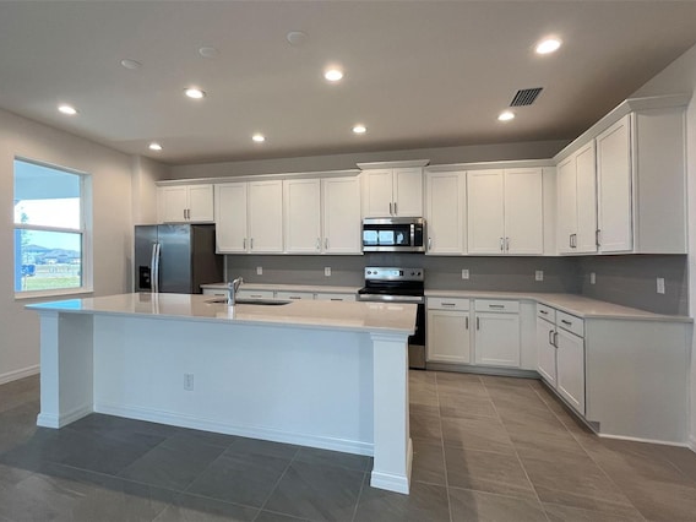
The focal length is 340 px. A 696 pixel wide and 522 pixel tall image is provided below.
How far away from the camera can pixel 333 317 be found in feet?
7.15

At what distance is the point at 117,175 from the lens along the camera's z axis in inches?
186

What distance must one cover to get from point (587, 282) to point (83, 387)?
507 centimetres

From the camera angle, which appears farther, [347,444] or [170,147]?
[170,147]

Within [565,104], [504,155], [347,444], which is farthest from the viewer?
[504,155]

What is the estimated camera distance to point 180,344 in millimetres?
2634

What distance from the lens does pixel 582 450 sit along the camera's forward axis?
7.82 feet

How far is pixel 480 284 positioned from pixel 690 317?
2182 mm

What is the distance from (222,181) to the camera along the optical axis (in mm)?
4936

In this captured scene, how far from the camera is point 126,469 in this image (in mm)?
2062

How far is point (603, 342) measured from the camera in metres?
2.58

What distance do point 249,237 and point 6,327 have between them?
8.98ft

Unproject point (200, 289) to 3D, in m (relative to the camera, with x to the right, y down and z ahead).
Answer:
(-2.05, 0.40, 4.72)

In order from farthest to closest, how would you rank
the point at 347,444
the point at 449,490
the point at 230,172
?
the point at 230,172
the point at 347,444
the point at 449,490

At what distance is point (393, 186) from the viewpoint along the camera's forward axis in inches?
171

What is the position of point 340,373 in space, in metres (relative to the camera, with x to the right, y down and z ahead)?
(-0.06, 0.75, 2.31)

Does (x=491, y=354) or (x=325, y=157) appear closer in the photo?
(x=491, y=354)

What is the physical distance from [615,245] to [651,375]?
0.96m

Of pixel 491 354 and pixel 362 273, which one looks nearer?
pixel 491 354

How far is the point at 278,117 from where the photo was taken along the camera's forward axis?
3.58m

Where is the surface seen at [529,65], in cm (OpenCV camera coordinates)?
(137, -148, 264)

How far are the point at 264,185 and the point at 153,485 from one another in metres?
3.70

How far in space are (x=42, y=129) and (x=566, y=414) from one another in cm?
600
